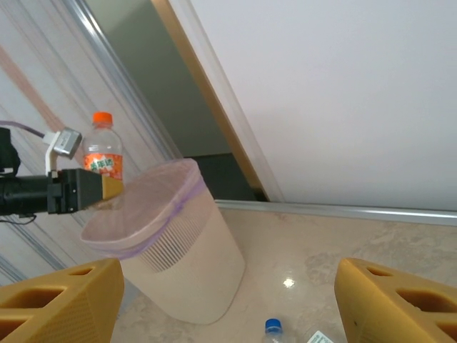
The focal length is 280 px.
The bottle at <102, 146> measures 0.056 m across.
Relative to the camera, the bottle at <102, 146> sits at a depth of 0.429 m.
